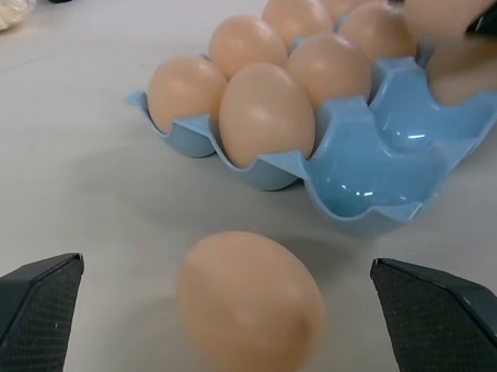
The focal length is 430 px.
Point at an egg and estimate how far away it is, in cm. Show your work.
Position in the image: (250, 301)
Edges: (191, 248), (306, 362)
Apparent size = √((306 - 191)² + (362 - 248)²) = 162 px
Real size ≈ 4.5 cm
Distance = focal length × real size / apparent size = 430 × 4.5 / 162 = 11.9 cm
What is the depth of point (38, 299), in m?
0.075
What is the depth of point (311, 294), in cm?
11.3
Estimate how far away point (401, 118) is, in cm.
20.1
